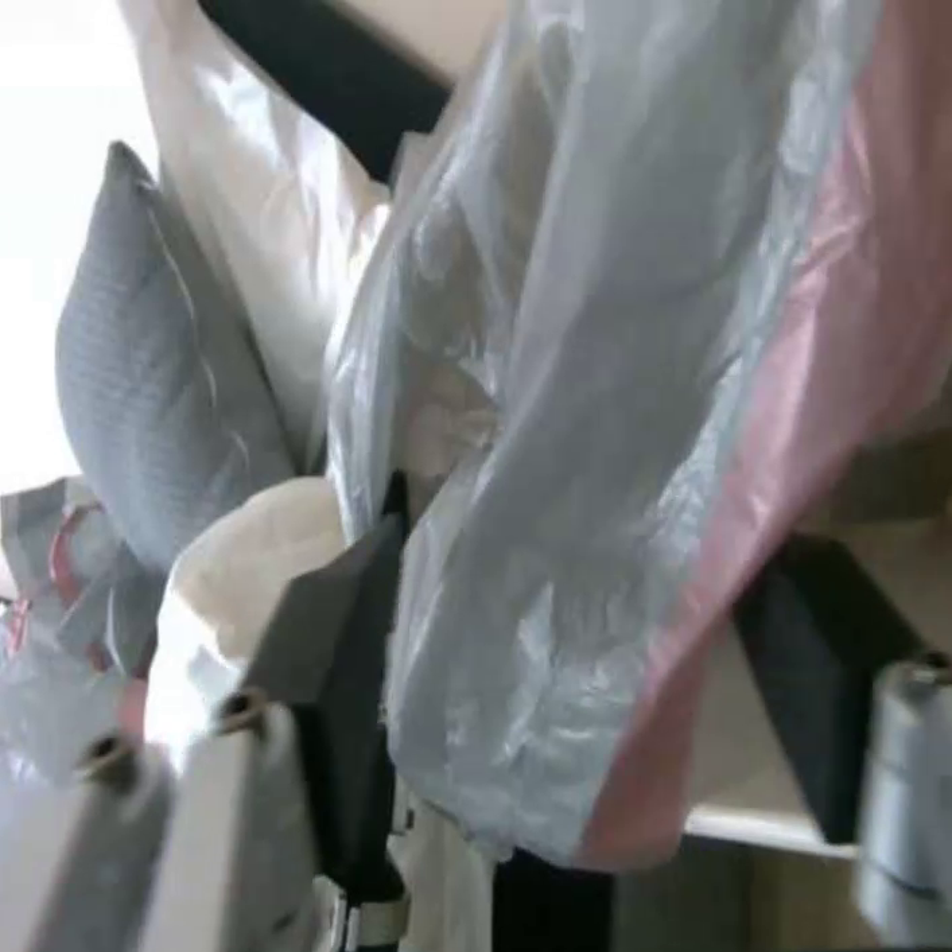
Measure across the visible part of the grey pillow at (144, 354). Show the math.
Real size ≈ 20.7 cm
Opposite edges: (61, 404), (228, 304)
Size in the image = sqrt((228 - 61)^2 + (404 - 304)^2) = 195 px
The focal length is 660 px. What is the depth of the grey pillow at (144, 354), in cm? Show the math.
Distance from the camera = focal length * real size / size in the image = 660 * 20.7 / 195 = 70.1 cm
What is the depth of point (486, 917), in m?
0.51
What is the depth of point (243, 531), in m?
0.45
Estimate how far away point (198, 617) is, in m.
0.39
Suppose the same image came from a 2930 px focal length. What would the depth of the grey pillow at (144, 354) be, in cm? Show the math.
Distance from the camera = focal length * real size / size in the image = 2930 * 20.7 / 195 = 311.0 cm
